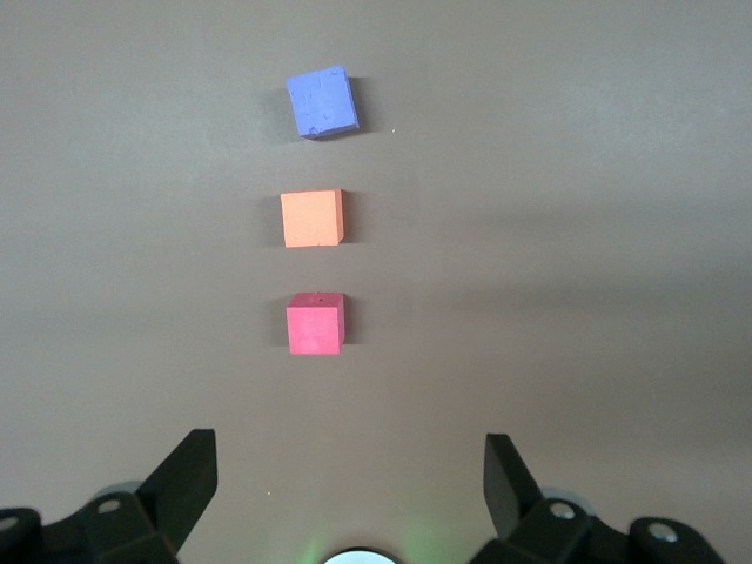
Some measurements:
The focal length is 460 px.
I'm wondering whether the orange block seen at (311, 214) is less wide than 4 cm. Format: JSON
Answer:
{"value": false}
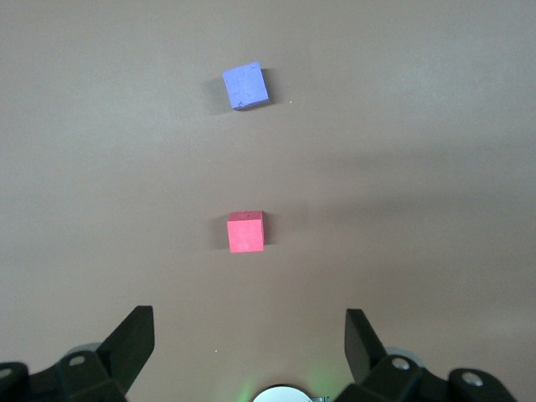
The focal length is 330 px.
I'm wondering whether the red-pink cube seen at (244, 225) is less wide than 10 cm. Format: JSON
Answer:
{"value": true}
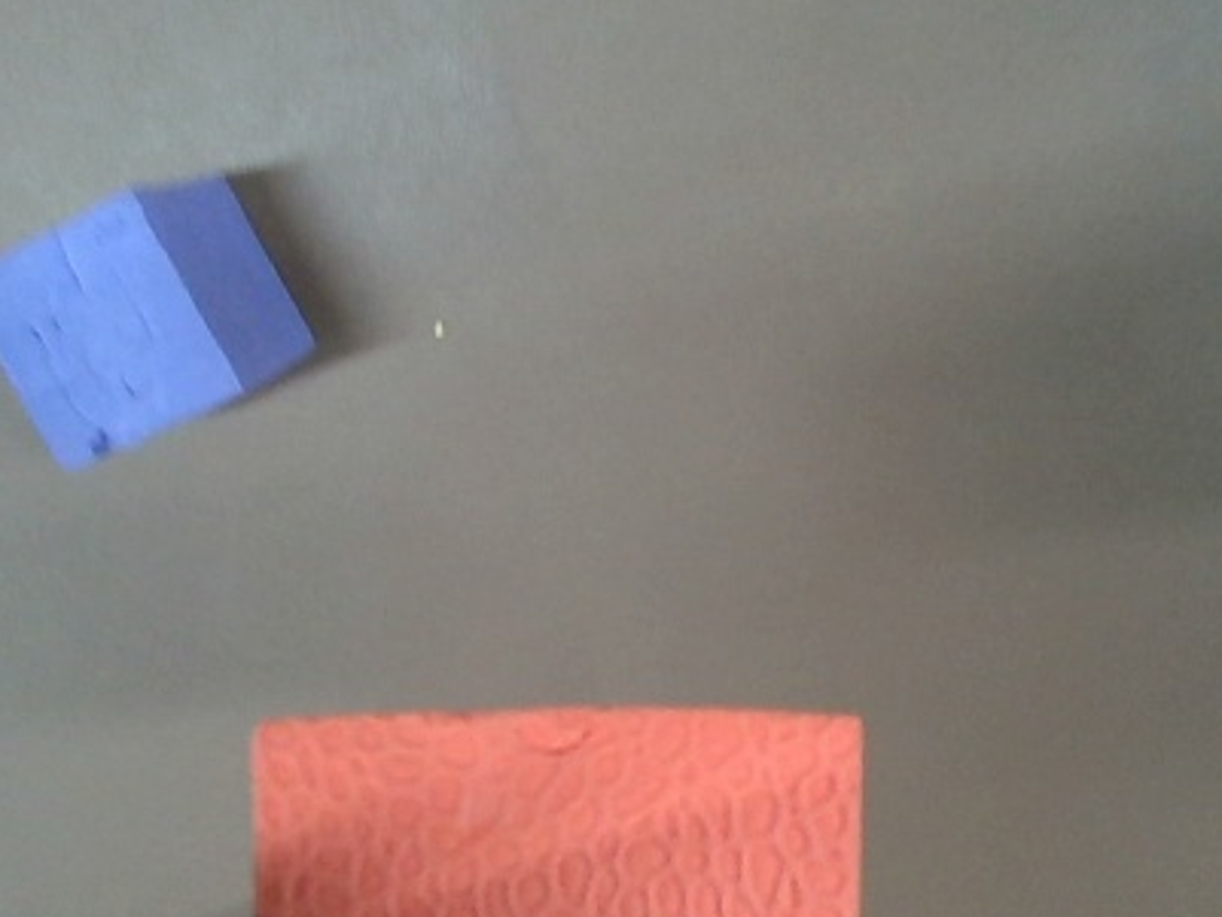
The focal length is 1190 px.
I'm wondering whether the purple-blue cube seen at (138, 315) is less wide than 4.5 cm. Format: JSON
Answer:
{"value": false}
